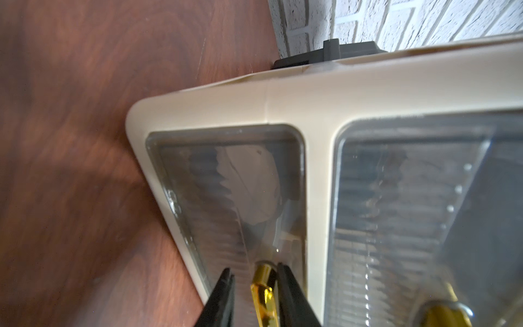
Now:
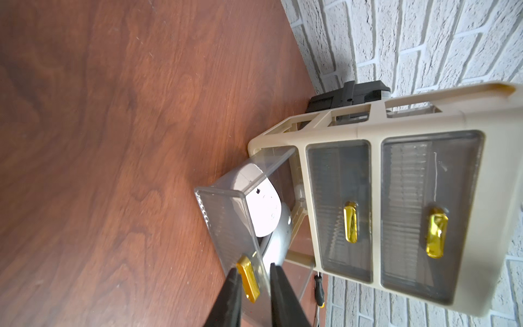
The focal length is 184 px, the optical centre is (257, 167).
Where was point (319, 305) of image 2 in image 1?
out of view
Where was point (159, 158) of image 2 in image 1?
out of view
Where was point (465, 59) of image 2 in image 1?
[455, 29]
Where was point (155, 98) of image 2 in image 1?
out of view
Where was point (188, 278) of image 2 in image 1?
out of view
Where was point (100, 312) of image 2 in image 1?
out of view
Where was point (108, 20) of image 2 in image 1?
out of view
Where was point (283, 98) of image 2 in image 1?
[233, 38]
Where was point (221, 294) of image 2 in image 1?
on the gripper
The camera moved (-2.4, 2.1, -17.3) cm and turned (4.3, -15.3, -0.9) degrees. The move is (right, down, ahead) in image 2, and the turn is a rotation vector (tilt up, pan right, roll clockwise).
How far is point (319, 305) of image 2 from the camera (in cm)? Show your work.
Same point in image 1: out of view, so can't triangulate
Depth ≈ 53.1 cm
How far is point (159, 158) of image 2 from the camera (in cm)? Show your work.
Same point in image 1: out of view, so can't triangulate
Depth ≈ 16.0 cm
